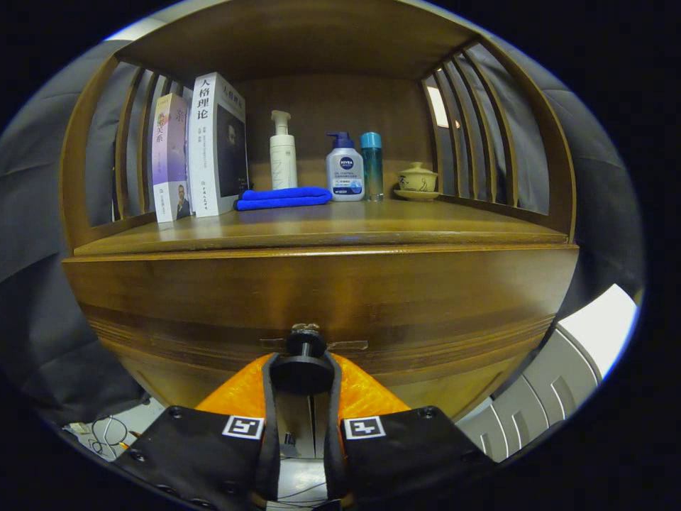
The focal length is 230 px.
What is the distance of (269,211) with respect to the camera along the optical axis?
0.27m

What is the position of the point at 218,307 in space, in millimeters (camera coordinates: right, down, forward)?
(-88, 44, 150)

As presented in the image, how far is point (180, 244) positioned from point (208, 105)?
24.3 cm

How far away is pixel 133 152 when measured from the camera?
8.13 inches

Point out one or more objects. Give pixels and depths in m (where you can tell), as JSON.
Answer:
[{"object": "countertop", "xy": [316, 226]}, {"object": "drawer", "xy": [316, 306], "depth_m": 0.153}]

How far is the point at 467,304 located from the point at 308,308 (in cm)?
12.3

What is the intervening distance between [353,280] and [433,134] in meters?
0.47

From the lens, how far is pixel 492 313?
16.5 centimetres

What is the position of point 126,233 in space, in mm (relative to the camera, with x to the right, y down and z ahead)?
(-256, -35, 192)

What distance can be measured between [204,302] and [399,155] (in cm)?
47.2

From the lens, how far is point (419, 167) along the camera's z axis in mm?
396

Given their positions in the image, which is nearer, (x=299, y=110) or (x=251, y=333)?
(x=251, y=333)

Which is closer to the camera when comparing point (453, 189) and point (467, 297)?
point (467, 297)

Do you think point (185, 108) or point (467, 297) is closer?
point (467, 297)

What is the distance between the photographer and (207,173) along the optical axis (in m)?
0.24

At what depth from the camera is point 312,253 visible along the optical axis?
14.3cm

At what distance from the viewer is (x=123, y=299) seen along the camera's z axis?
0.465ft

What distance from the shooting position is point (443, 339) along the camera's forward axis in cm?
17.0
